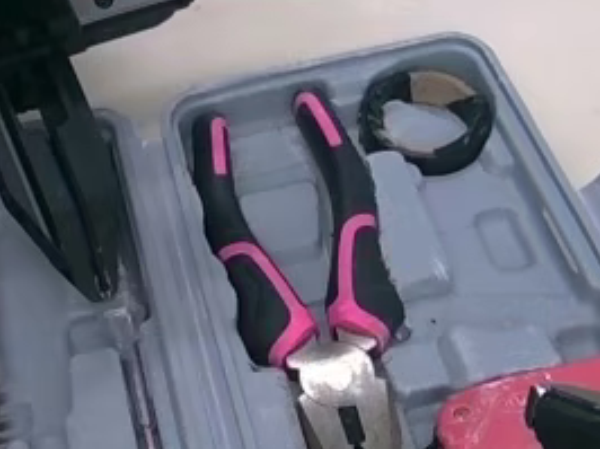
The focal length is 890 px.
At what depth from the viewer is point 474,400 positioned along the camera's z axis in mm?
252

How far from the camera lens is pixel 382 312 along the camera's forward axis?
0.870 ft

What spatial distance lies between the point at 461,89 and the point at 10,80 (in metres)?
0.159

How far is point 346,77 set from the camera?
1.077 feet

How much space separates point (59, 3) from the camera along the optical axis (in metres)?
0.259

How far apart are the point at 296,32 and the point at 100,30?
128mm

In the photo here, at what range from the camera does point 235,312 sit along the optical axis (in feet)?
0.875

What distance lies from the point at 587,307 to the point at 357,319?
0.072 metres

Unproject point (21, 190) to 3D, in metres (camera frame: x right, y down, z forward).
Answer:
(-0.082, -0.010, 0.254)

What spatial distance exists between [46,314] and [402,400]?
0.377ft

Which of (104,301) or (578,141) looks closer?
(104,301)

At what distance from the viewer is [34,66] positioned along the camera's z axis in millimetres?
259

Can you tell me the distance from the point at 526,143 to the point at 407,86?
0.047 m

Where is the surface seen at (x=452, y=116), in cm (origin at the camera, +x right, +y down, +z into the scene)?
(5.1, -3.6, 32.6)

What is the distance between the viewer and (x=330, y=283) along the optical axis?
275 mm

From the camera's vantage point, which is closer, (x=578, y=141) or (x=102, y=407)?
(x=102, y=407)

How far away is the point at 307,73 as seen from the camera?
32.6 cm

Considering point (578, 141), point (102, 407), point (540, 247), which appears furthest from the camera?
point (578, 141)

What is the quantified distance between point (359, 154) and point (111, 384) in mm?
114

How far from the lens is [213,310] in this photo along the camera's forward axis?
0.264 meters

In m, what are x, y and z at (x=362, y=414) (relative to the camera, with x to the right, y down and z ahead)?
(0.017, 0.053, 0.248)

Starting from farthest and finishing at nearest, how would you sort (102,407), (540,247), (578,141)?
1. (578,141)
2. (540,247)
3. (102,407)
